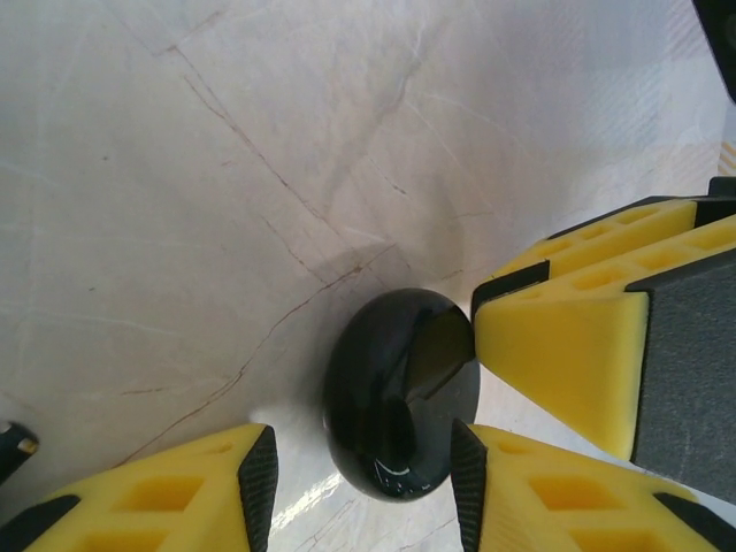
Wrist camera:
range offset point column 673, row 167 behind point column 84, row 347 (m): 0.241
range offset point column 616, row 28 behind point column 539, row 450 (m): 0.124
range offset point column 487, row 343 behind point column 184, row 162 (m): 0.036
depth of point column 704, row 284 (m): 0.080
